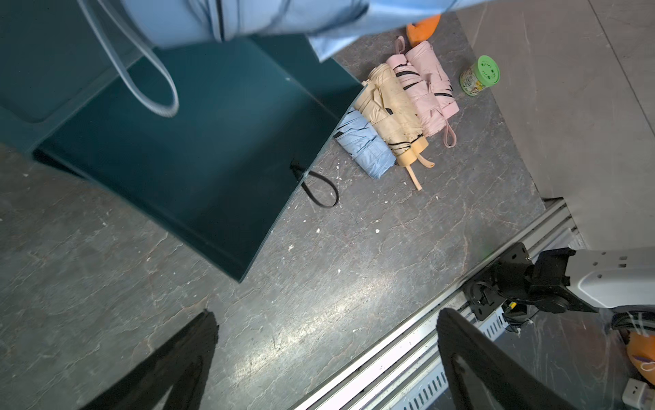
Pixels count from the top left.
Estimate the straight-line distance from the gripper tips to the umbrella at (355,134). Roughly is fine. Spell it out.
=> three hundred forty-two millimetres
